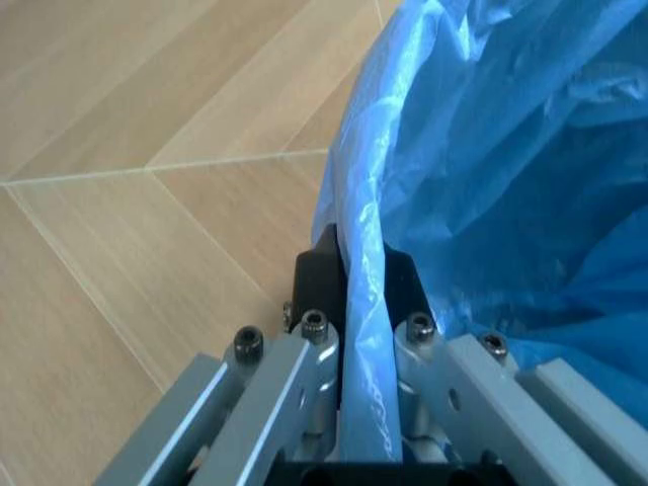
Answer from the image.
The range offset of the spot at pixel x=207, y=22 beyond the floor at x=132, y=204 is 14.6 centimeters.
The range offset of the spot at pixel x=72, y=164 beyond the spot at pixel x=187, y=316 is 7.6 centimeters.
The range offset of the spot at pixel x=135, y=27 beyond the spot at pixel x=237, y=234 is 14.4 centimeters.
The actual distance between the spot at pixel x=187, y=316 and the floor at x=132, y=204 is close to 15.9 centimeters.
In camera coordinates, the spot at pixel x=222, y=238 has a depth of 44.7 centimeters.
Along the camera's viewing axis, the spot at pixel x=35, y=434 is 35.1 centimeters out.
